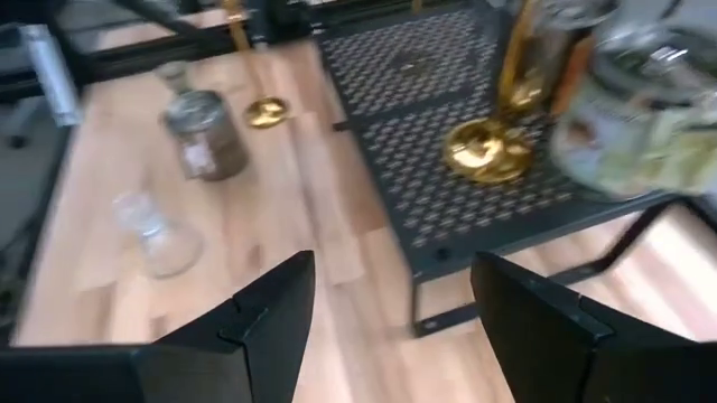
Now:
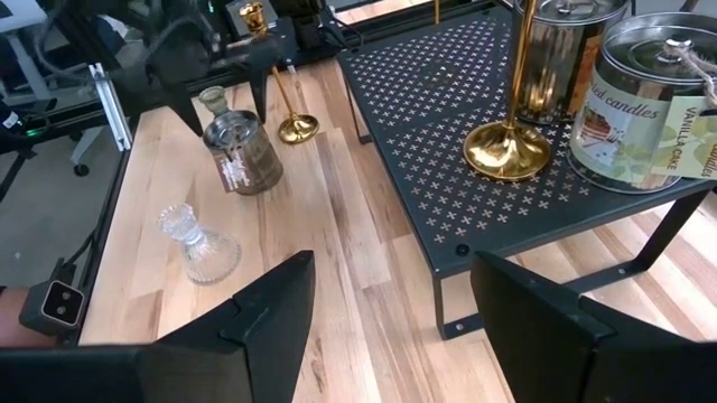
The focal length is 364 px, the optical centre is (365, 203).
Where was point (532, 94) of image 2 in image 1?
[518, 93]
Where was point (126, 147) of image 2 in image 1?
[68, 122]
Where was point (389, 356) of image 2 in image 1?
[359, 355]
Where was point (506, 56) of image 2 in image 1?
[487, 52]
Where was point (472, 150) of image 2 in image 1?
[453, 149]
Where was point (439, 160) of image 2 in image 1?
[418, 158]
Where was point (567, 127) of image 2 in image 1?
[548, 129]
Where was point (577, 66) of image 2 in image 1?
[563, 69]
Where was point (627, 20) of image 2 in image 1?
[618, 26]
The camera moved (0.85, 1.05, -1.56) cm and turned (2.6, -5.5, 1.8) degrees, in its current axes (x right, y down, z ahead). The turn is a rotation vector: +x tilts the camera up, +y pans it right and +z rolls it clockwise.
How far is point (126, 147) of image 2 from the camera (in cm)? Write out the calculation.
Same point in image 1: (68, 122)
Lens distortion: small
Corrected for the turn = (68, 122) rotated by (-2.6, 5.5, -1.8) degrees = (122, 152)
Parallax in y = 152 − 147 = 5 px, too small to triangulate
Estimated depth ≈ 63.7 cm
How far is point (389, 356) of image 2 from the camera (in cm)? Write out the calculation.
Same point in image 1: (359, 355)
Lens distortion: small
Corrected for the turn = (359, 355) rotated by (-2.6, 5.5, -1.8) degrees = (399, 375)
Parallax in y = 375 − 356 = 19 px
Pixels from centre = 375 − 203 = 172 px
Depth = (focal length × move down − pixels from centre × move ahead) / parallax = (364 × 1.05 − 172 × (-1.56)) / 19 = (382.2 − (-268.32)) / 19 = 650.52 / 19 = 34.2 cm
